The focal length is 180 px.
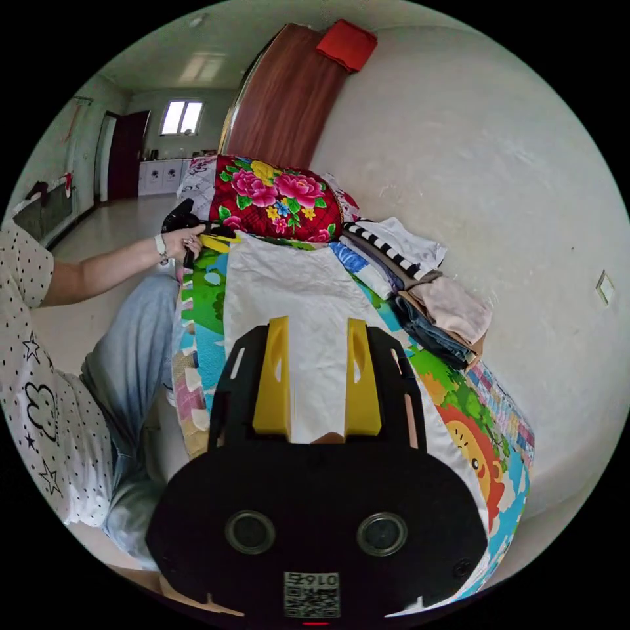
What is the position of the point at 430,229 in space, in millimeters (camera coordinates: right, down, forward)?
(740, -607, 992)

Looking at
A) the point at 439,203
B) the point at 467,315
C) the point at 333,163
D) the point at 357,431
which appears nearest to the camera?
the point at 357,431

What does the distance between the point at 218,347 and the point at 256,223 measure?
0.751 metres

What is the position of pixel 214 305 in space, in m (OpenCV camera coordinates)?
(-0.301, -0.049, 0.497)

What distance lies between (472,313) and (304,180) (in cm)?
134.7

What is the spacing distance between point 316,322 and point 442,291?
0.703 m

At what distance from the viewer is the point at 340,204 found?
1.170 meters

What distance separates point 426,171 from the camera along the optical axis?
867mm

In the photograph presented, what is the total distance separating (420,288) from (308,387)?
696 millimetres

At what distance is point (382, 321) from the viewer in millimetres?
662

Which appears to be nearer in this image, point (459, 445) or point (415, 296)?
point (459, 445)

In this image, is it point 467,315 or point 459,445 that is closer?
point 459,445

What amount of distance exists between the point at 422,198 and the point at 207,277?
134.6 cm

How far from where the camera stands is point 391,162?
1.023 metres

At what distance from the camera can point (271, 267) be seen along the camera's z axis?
71.5 cm

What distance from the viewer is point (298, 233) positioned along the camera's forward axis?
1.053 metres

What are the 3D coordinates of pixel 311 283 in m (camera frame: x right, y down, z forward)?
(-0.024, -0.154, 0.731)

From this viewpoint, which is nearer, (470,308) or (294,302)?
(294,302)

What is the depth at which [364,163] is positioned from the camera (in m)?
1.191

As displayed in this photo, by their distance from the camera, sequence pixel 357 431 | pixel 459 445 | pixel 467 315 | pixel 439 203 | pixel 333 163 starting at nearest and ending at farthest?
pixel 357 431 → pixel 459 445 → pixel 467 315 → pixel 439 203 → pixel 333 163

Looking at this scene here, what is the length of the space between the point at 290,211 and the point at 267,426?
1.172 meters

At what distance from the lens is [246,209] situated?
824mm

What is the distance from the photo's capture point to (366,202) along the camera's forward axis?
4.252 ft
